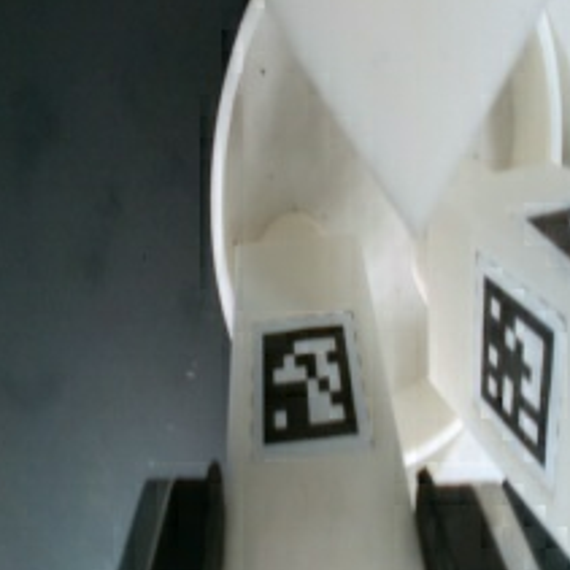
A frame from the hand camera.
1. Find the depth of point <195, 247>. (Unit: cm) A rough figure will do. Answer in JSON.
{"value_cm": 15}
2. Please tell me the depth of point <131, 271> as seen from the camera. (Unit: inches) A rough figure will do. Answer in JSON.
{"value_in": 6}
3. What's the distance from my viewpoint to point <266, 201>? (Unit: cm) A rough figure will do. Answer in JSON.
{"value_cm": 14}
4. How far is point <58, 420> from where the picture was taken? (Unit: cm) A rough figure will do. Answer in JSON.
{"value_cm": 16}
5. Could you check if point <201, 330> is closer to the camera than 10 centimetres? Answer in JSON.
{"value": false}
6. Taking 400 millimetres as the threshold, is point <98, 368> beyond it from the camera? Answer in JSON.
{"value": false}
